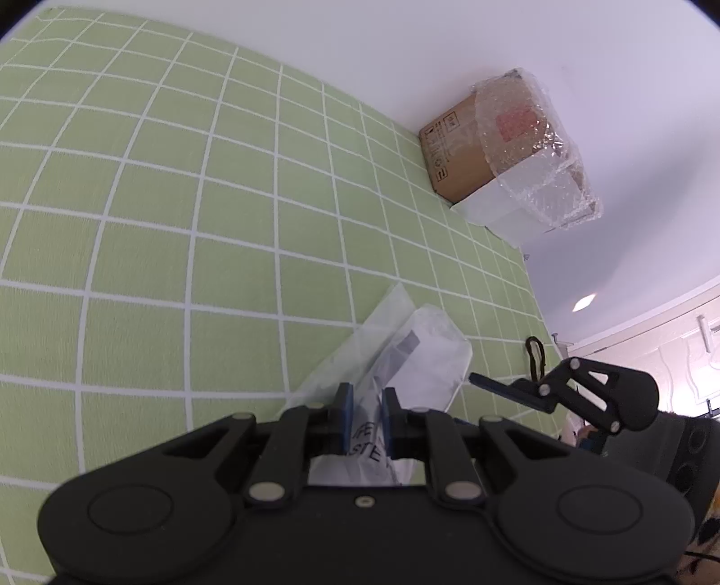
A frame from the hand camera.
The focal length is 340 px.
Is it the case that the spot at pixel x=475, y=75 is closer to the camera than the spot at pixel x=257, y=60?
nope
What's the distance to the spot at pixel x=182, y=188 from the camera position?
I'd say 15.4 centimetres.
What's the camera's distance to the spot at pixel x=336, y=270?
It's about 21.0 centimetres away.
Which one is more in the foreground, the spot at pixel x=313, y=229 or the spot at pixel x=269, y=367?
The spot at pixel x=269, y=367 is closer to the camera.
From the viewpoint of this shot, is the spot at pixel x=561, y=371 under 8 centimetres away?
nope
